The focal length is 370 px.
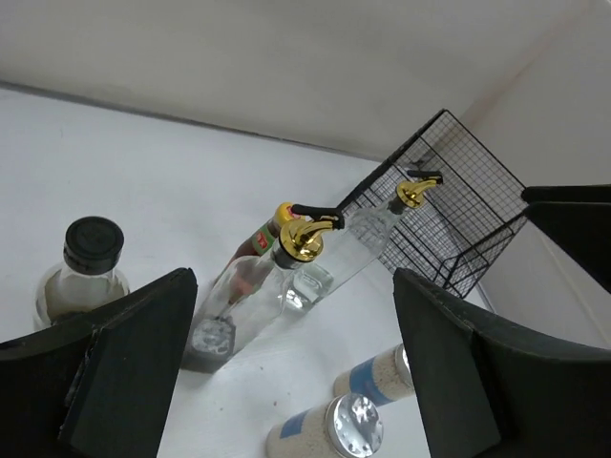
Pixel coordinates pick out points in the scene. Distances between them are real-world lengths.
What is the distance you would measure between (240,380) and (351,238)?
0.229 meters

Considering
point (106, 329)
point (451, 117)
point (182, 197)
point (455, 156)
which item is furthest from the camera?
point (455, 156)

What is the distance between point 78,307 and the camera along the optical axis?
0.847ft

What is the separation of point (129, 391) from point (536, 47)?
1028mm

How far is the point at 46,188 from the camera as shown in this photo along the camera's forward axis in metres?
0.477

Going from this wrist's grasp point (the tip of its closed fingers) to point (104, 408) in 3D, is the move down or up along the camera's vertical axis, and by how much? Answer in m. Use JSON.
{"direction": "down", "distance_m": 0.024}

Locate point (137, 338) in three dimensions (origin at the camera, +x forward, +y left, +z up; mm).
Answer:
(101, 46, -28)

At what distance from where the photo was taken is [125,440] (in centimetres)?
9.4

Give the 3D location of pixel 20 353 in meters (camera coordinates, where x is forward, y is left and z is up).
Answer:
(0.067, 0.052, -0.022)

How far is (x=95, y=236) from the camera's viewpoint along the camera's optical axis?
0.219 meters

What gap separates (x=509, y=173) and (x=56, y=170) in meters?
0.898

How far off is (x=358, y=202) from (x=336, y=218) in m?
0.547

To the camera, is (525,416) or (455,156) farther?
(455,156)

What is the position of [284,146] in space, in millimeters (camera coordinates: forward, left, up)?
(789, 51, 186)

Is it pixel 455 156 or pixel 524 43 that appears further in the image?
pixel 455 156

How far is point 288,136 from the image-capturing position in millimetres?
818

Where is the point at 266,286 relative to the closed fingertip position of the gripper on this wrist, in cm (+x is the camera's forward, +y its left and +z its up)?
(16.9, 2.9, -2.8)

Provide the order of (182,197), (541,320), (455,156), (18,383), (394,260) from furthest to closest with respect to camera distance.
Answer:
1. (455,156)
2. (541,320)
3. (394,260)
4. (182,197)
5. (18,383)

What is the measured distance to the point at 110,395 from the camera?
8.7 centimetres

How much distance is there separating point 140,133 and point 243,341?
0.409 meters

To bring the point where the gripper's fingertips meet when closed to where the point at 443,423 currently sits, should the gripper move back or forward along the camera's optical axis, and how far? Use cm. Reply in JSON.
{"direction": "back", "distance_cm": 5.2}

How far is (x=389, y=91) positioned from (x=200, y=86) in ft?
1.300

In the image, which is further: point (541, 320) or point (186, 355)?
point (541, 320)

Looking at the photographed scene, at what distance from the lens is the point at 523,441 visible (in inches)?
2.56

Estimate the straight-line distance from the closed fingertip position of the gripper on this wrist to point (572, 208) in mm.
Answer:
228

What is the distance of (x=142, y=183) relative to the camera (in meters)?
0.556

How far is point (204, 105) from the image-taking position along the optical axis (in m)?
0.679
